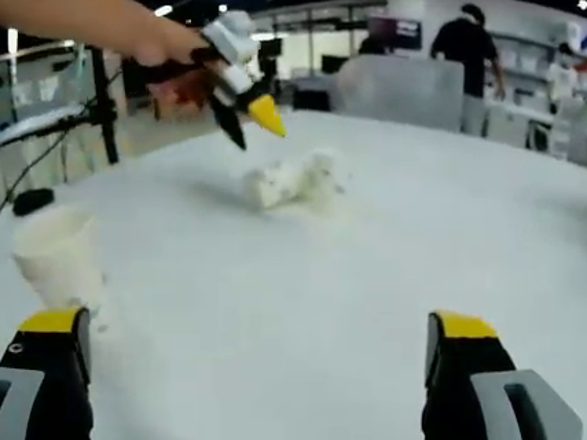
- For this image, is the camera closer to the surface at x=382, y=358 or not, when compared with the surface at x=238, y=173?
= yes
- Determine whether the surface at x=261, y=51 or the surface at x=395, y=329 is closer to the camera.
= surface at x=395, y=329
- How far apart, point to point, are the surface at x=382, y=358 and the surface at x=331, y=212? In inches, please. Digits only.
= 9.2
- How far away from the viewer does the surface at x=194, y=74 sit? In inches, please. Digits only.
= 12.2
